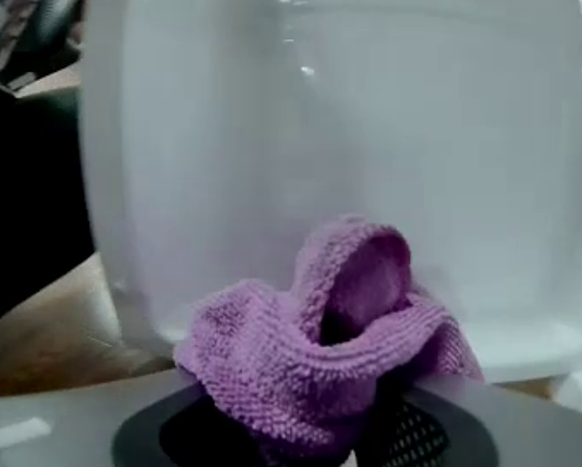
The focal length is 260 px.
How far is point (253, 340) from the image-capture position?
69 mm

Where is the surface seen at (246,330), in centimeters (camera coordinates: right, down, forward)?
(-1.3, 2.8, 7.2)

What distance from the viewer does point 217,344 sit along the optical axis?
2.97 inches

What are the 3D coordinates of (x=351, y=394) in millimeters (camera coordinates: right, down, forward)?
(16, 45, 64)

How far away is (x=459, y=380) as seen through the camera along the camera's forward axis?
2.64 inches

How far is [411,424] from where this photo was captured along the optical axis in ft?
0.198

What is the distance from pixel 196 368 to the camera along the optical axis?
0.245ft

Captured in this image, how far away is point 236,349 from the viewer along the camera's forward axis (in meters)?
0.072

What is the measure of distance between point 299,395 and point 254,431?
0.060 ft

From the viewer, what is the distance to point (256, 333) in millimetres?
69

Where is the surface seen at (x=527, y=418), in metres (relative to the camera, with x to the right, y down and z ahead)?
(0.059, 0.048, 0.043)

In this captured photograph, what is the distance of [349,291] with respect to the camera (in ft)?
0.249

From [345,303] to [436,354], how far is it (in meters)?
0.039

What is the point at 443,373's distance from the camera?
74 mm
